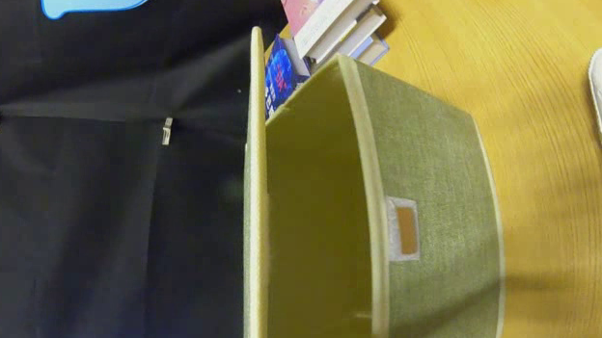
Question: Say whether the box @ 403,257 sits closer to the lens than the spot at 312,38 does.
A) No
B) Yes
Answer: B)

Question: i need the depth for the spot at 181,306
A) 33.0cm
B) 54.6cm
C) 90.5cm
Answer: C)

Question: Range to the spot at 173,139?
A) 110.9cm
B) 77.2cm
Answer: A)

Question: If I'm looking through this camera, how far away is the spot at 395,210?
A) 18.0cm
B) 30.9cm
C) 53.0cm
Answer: A)

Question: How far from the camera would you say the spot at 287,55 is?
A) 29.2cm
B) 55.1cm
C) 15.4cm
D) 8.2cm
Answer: B)

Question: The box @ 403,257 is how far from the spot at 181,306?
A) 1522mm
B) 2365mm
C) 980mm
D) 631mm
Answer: C)

